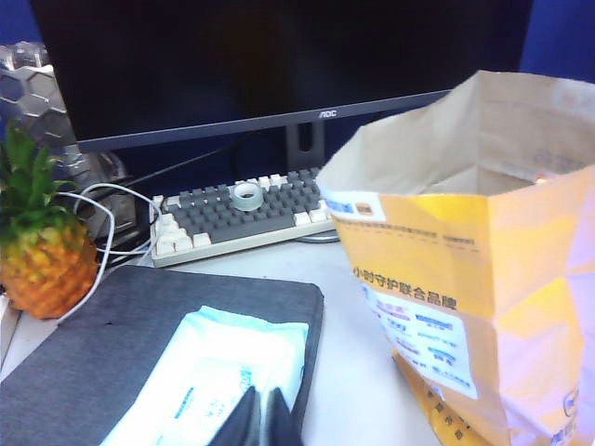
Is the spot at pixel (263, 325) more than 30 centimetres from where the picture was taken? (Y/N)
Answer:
Y
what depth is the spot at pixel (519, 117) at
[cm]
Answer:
around 27.8 centimetres
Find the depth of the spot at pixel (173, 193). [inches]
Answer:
around 27.5 inches
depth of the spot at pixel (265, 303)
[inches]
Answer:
around 18.8 inches
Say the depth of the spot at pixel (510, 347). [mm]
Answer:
around 227 millimetres
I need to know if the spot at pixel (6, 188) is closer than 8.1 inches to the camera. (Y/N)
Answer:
N
